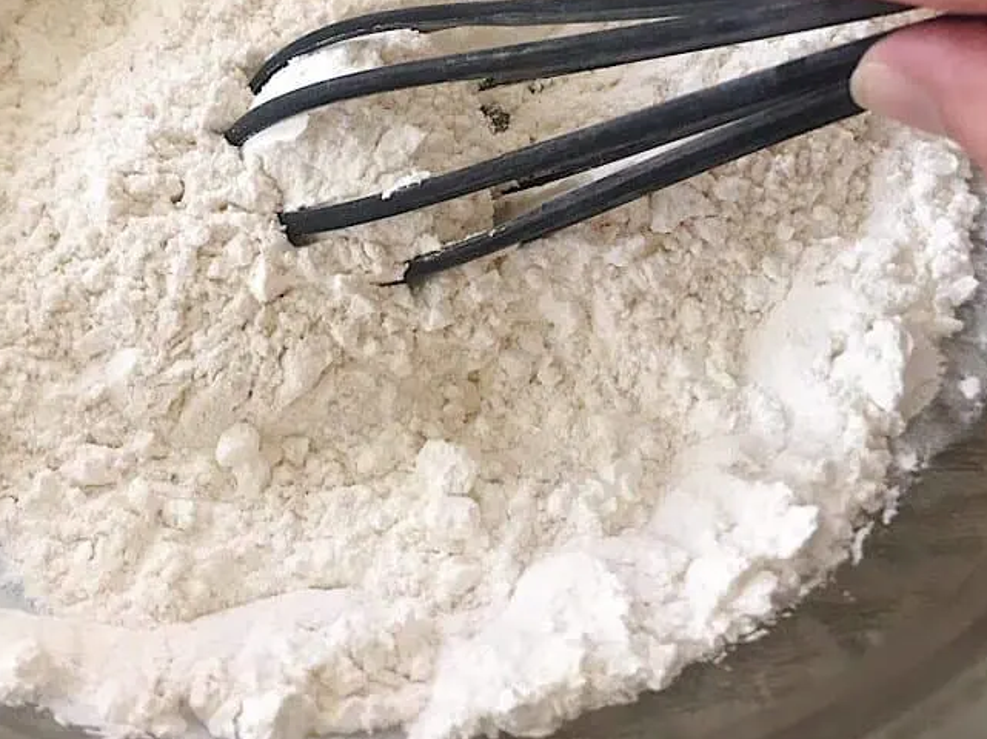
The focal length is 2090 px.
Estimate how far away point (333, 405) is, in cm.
25.8
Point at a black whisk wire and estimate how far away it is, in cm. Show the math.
Location: (572, 48)
Edges: (227, 134), (903, 6)
Apparent size = sqrt((903 - 227)**2 + (134 - 6)**2) = 688 px
Actual size ~ 7.8 cm
Distance = focal length * actual size / apparent size = 2090 * 7.8 / 688 = 23.7 cm
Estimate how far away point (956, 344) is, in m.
0.255
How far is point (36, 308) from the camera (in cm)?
25.9
